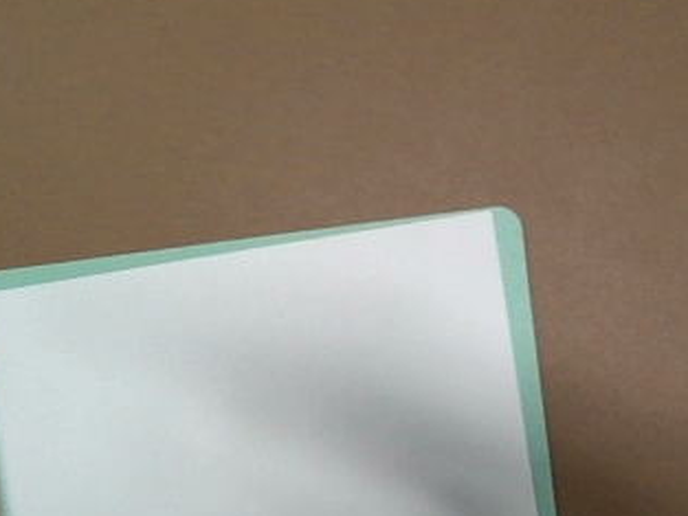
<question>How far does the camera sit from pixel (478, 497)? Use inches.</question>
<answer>12.6 inches.</answer>
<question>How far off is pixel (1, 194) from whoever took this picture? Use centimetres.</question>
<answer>36.9 centimetres.</answer>
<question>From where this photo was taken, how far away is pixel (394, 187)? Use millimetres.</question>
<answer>341 millimetres.</answer>
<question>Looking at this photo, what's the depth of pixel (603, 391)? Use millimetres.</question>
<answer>318 millimetres.</answer>
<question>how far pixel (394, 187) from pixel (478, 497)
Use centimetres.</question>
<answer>12.6 centimetres.</answer>
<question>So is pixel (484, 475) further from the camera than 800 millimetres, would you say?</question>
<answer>No.</answer>
